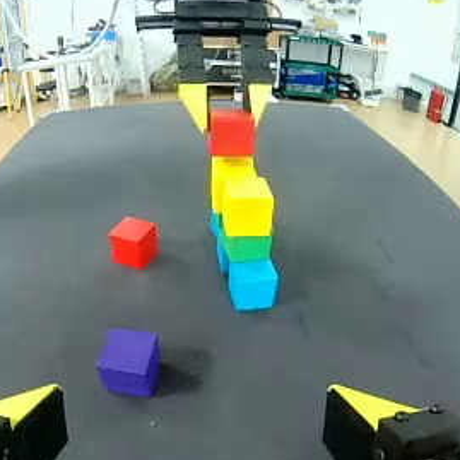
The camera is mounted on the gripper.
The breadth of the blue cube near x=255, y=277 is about 0.03 m.
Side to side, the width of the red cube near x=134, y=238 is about 0.04 m.
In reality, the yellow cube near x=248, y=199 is 0.03 m wide.
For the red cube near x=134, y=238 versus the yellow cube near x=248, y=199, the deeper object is the red cube.
